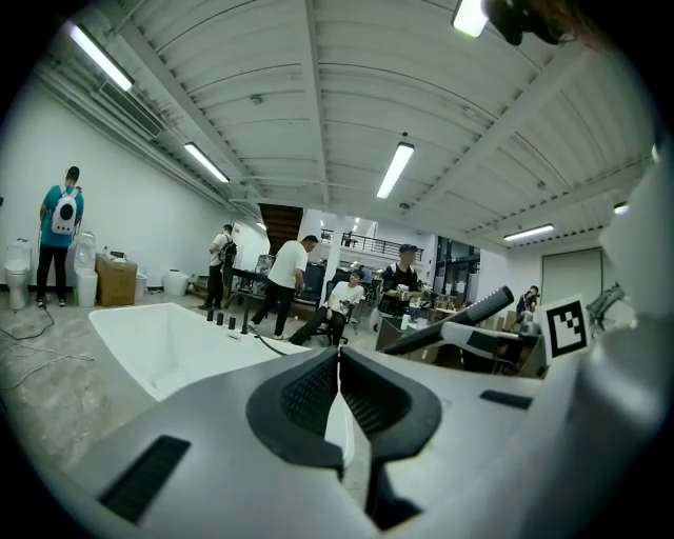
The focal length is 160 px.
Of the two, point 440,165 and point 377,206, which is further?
point 377,206

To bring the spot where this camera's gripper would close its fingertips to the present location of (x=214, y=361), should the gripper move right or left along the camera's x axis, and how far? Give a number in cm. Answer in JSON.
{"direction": "left", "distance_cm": 87.3}

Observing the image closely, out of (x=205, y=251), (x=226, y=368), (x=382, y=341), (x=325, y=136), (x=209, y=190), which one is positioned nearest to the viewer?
(x=226, y=368)

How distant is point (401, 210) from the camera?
3.552 m

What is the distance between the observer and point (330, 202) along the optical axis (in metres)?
3.668

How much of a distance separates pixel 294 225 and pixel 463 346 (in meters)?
4.922

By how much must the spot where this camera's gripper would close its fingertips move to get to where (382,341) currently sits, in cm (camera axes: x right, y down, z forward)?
(43.7, 64.4, 131.1)

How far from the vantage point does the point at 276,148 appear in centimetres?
216.9

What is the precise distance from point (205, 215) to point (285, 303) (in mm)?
3766

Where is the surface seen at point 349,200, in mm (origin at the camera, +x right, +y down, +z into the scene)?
(302, -1657, 3644)

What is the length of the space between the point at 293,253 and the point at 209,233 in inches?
143.15

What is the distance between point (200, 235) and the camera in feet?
11.586

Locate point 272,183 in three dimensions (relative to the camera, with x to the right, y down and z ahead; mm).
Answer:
(-1503, -2006, 3317)

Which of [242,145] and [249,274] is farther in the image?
[249,274]

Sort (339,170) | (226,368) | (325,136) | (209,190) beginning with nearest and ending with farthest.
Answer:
1. (226,368)
2. (325,136)
3. (339,170)
4. (209,190)

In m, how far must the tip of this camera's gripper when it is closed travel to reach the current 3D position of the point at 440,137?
2.438

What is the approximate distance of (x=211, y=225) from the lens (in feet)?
12.642

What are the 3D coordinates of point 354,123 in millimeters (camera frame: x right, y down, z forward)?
(218, -1783, 1537)

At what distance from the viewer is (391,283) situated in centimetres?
181.7

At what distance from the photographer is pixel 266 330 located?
2448mm

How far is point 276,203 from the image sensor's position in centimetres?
374.5

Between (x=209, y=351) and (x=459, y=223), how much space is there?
16.716ft

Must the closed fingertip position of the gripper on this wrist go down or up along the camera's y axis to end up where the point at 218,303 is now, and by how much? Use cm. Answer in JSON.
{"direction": "down", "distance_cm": 68.4}

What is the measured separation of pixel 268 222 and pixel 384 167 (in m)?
3.788

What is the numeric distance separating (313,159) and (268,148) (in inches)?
31.23

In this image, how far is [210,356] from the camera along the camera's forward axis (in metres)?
0.873
